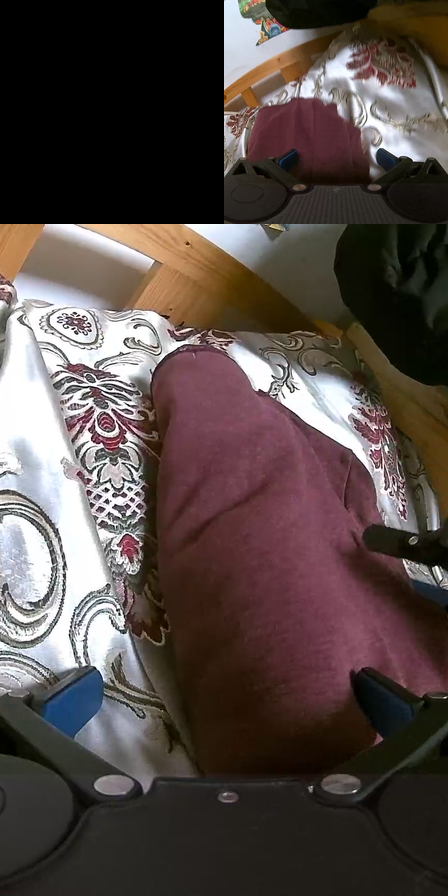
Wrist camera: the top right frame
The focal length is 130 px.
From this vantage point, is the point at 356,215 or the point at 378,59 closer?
the point at 356,215

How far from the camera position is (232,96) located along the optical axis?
0.38 m

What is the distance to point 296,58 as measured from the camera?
0.41 meters

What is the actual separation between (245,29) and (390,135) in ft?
2.02

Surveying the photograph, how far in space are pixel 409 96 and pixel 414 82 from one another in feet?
0.12

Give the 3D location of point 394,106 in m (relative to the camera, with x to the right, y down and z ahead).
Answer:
(0.089, -0.009, 0.182)

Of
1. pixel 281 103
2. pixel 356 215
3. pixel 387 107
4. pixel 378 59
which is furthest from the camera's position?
pixel 281 103

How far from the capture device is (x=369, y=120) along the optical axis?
179 mm

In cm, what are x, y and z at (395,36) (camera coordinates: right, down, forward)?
(15.9, -20.6, 26.9)

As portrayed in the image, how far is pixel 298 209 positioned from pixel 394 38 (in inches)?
14.12

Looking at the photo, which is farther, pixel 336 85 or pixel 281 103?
pixel 281 103

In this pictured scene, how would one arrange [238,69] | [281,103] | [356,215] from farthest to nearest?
[238,69]
[281,103]
[356,215]

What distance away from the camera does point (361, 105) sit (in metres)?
0.20

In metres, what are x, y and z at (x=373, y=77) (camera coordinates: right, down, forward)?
(0.066, -0.062, 0.214)

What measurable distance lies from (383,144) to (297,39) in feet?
1.59

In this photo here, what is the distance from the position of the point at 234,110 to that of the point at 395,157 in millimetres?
593

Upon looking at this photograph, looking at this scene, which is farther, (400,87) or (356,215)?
(400,87)

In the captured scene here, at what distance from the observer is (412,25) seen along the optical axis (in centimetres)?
22.5

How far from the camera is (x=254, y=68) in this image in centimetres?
38.0

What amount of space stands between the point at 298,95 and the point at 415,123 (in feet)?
0.90

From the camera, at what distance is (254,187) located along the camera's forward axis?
48 millimetres

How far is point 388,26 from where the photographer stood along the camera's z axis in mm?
302

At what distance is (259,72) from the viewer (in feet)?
1.26
